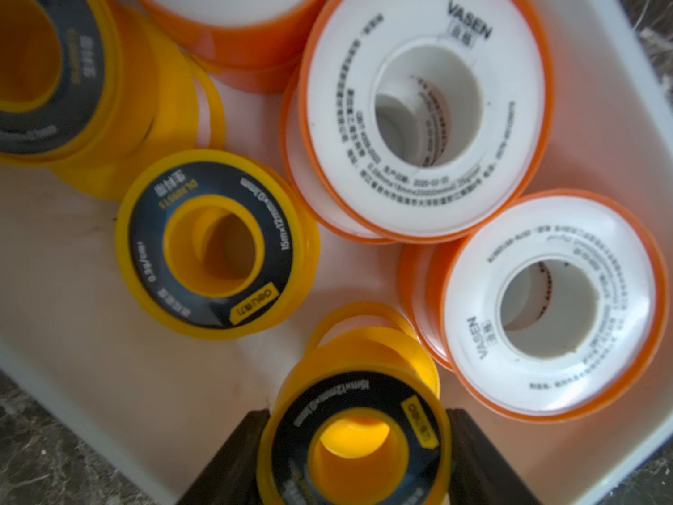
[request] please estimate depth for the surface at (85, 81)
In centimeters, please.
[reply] 8.4 centimeters from the camera.
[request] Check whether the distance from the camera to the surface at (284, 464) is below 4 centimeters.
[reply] no
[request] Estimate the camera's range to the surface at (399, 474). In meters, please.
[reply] About 0.082 meters.
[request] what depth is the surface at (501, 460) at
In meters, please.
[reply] Its depth is about 0.068 meters.
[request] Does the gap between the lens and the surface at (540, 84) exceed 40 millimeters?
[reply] yes
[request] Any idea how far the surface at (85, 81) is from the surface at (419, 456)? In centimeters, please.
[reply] Close to 13.0 centimeters.
